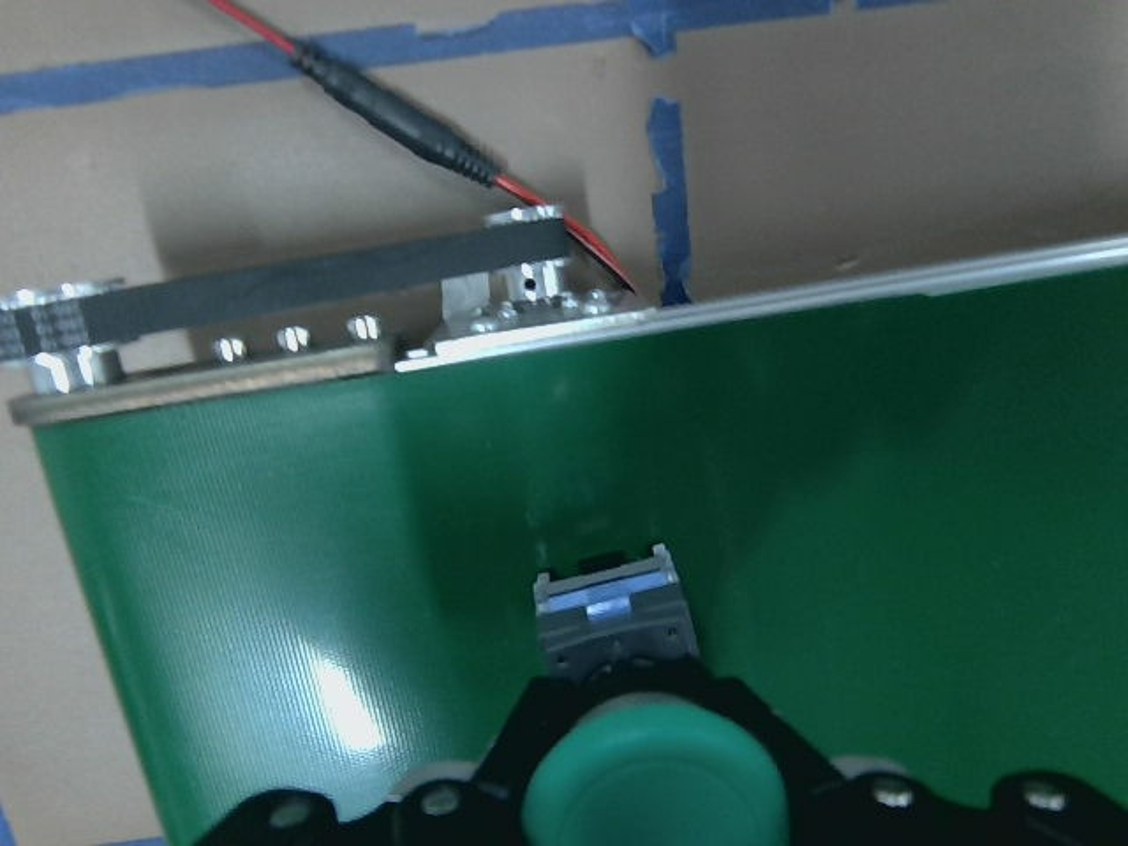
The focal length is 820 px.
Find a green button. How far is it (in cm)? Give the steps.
Position in the image: (656, 774)
Endpoints: (534, 773), (778, 773)
Size in the image = 778 − 534 = 244 px
Real size ≈ 3.6 cm
Depth = focal length × real size / size in the image = 820 × 3.6 / 244 = 12.1 cm
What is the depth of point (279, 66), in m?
0.218
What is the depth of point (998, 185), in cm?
24.0
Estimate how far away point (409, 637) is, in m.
0.180
